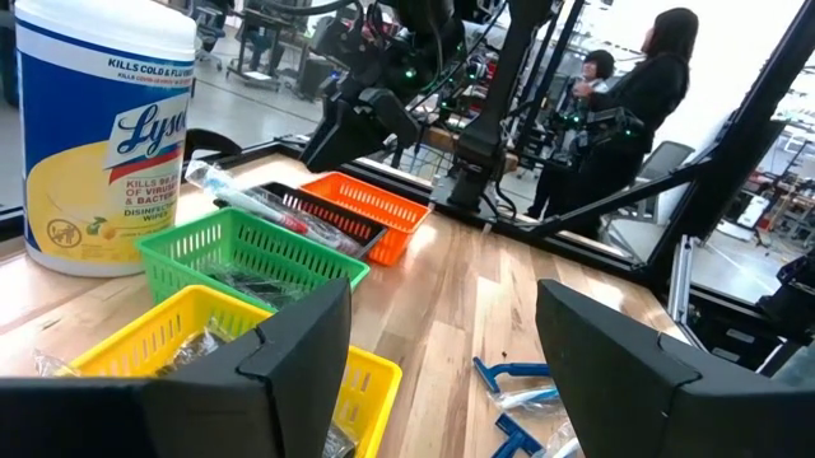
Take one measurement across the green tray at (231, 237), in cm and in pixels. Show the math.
Physical size ~ 17.9 cm
Edges: (141, 252), (368, 267)
Size in the image = sqrt((368 - 141)**2 + (267 - 252)**2) = 227 px
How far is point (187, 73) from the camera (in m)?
0.320
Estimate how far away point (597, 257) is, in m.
0.792
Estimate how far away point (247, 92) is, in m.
3.947
